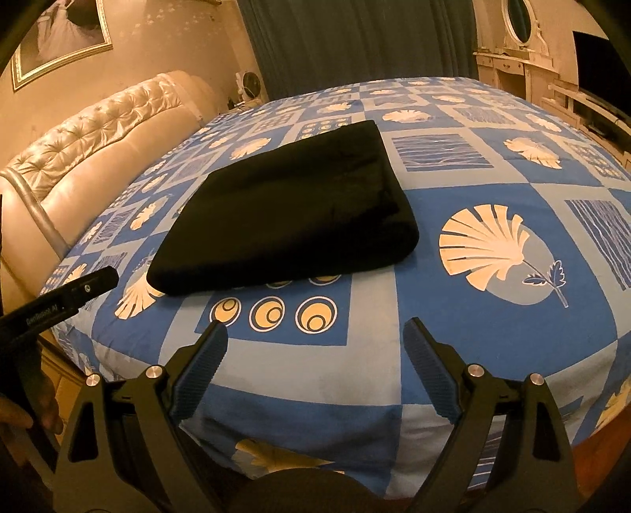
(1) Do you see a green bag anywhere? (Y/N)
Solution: N
